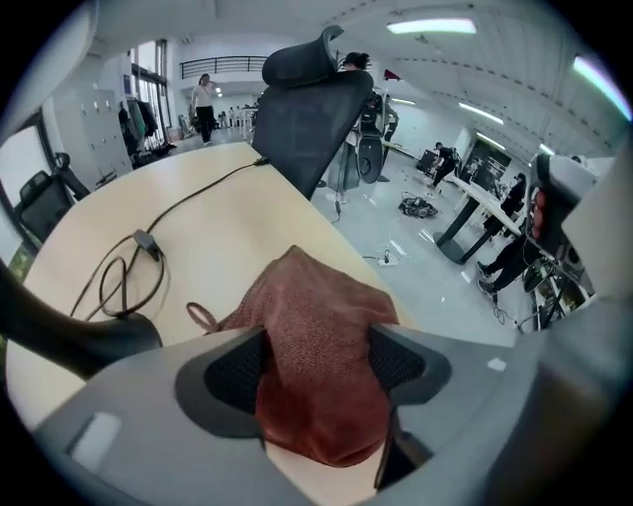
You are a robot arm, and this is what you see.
Which is closest to the camera between the spot at pixel (438,318) and the spot at pixel (422,260)?
(1) the spot at pixel (438,318) (2) the spot at pixel (422,260)
1
Say which is nearer to the lens: the spot at pixel (407,211) or the spot at pixel (403,246).
(1) the spot at pixel (403,246) (2) the spot at pixel (407,211)
1
How far would I have to move to get from the spot at pixel (403,246) to the spot at pixel (359,190) in a straight line?
(1) 0.5 m (2) 1.1 m
2
What's nearer the camera in this picture, the spot at pixel (292,171) or the spot at pixel (346,155)?
(1) the spot at pixel (346,155) (2) the spot at pixel (292,171)
2
